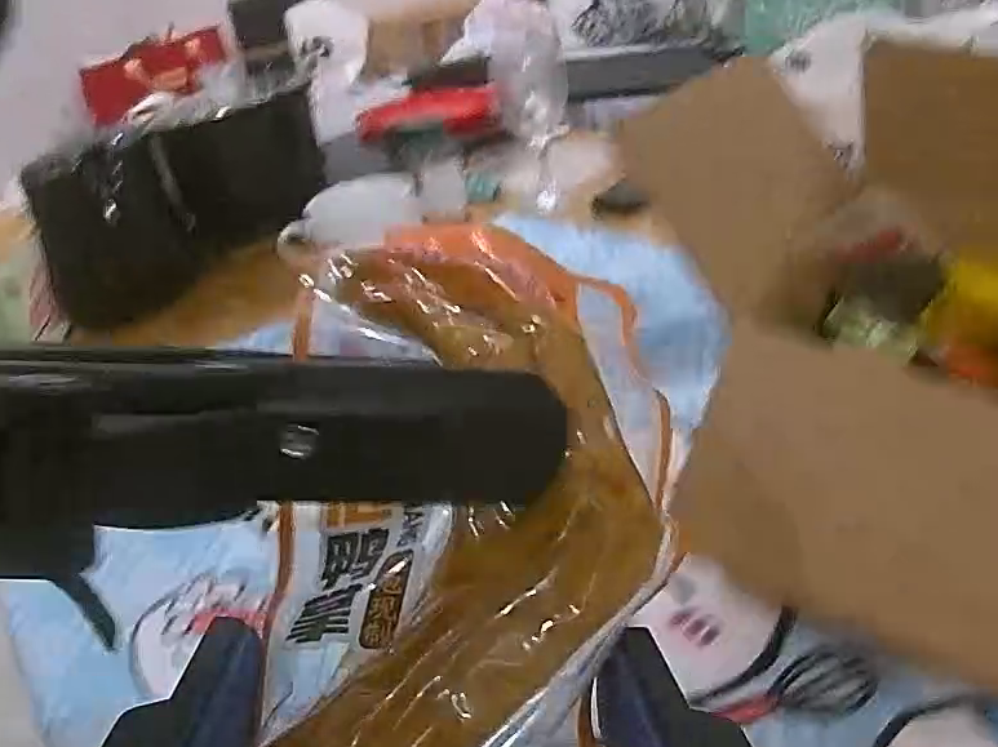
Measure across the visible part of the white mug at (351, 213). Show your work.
Physical size: about 10.2 cm
Opposite edges: (284, 230), (418, 198)
Apparent size = sqrt((418 - 284)^2 + (230 - 198)^2) = 138 px
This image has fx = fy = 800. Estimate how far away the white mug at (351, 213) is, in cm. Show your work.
Distance from the camera = focal length * physical size / apparent size = 800 * 10.2 / 138 = 59.1 cm
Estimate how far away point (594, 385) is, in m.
0.12
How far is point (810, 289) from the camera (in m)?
0.28
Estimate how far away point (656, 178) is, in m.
0.24
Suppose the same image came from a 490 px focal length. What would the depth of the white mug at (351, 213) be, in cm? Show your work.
Distance from the camera = focal length * physical size / apparent size = 490 * 10.2 / 138 = 36.2 cm
